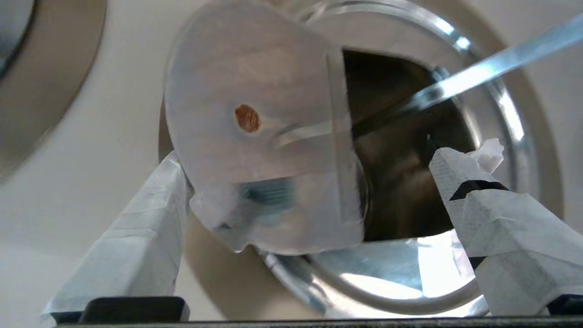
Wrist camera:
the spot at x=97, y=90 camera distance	0.167 m
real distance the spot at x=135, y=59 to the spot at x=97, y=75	0.023 m
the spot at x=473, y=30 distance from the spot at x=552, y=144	0.121 m
